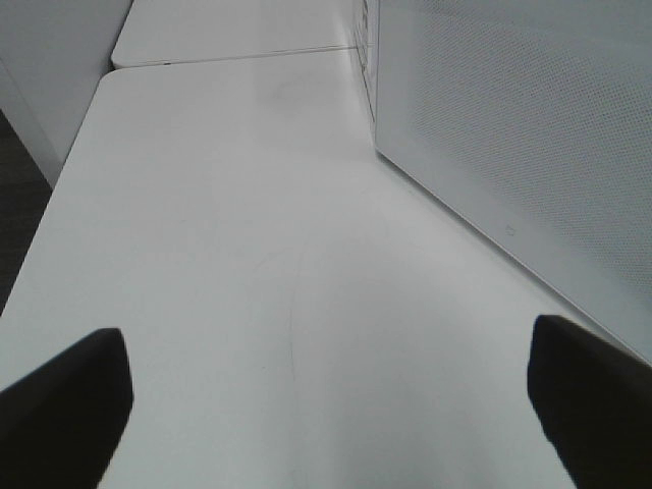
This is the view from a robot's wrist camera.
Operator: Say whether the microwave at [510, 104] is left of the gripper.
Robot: no
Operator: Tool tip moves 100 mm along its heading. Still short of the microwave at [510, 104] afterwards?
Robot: yes
